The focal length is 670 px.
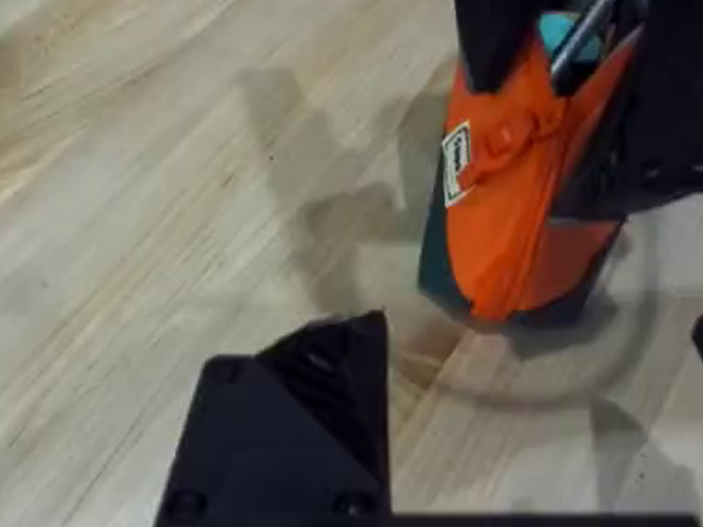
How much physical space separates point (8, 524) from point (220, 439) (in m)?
0.21

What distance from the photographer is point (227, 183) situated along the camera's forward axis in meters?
0.35

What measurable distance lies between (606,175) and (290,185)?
0.18 meters

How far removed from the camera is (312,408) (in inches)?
4.86

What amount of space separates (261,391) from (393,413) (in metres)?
0.17

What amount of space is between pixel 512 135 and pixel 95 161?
22.1 cm

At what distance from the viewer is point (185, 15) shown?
411mm

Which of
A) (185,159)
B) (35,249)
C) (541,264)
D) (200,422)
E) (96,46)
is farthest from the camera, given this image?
(96,46)

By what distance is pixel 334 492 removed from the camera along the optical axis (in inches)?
4.04

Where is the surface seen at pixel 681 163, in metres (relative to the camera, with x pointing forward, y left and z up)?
(0.191, -0.096, 0.029)

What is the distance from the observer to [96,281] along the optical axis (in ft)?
1.07

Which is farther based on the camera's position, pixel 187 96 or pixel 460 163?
pixel 187 96

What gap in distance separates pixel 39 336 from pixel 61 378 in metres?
0.03

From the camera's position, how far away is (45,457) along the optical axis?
0.29 metres

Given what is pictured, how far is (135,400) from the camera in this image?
297 mm

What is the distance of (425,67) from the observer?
38.9cm

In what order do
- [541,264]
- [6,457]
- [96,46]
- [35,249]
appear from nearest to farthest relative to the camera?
1. [541,264]
2. [6,457]
3. [35,249]
4. [96,46]

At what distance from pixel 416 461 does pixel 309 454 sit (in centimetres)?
18.2

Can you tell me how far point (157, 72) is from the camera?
38.9 centimetres

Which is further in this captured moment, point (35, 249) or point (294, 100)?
point (294, 100)

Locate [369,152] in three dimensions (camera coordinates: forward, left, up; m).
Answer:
(0.360, -0.010, 0.060)

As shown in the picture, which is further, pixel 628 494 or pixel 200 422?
pixel 628 494

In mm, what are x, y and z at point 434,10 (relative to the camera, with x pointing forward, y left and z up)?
(411, -51, 155)
